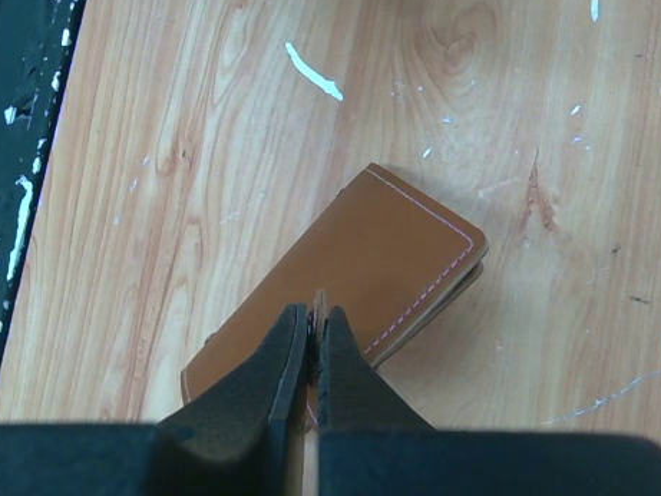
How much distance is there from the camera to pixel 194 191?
9.78 inches

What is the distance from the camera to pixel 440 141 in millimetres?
227

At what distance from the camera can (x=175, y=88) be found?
0.256m

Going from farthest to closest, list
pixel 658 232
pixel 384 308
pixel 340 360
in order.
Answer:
pixel 658 232 > pixel 384 308 > pixel 340 360

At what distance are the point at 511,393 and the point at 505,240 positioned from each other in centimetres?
5.3

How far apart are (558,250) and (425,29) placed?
0.317 ft

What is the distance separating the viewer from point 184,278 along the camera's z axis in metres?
0.246

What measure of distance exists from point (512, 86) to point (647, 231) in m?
0.069

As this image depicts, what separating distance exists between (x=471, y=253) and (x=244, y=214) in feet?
0.357

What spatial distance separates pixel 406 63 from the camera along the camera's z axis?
0.234m

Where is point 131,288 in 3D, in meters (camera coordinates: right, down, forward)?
(-0.080, 0.016, 0.250)

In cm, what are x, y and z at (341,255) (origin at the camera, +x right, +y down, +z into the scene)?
(0.4, 0.2, 19.0)

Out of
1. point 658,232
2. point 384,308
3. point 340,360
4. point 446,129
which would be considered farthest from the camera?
point 446,129

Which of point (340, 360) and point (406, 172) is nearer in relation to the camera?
point (340, 360)

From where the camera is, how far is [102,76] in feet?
0.867

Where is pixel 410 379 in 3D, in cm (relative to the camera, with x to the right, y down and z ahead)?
(2.9, 4.7, 22.1)

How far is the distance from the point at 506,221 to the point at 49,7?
0.724 ft

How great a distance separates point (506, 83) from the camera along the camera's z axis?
8.82 inches

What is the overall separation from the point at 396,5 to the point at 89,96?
13.5 cm

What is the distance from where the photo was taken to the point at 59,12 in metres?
0.274

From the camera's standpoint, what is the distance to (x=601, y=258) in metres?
0.210

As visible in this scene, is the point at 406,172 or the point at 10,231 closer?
the point at 406,172

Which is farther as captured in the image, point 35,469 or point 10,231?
point 10,231
